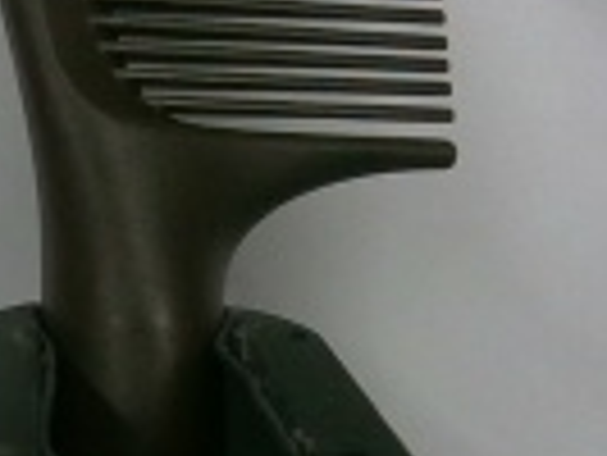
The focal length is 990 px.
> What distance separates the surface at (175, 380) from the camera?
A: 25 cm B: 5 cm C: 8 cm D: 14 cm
C: 8 cm
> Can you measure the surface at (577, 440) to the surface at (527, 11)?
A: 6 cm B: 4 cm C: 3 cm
A: 6 cm
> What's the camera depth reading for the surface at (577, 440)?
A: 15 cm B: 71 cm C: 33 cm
A: 15 cm
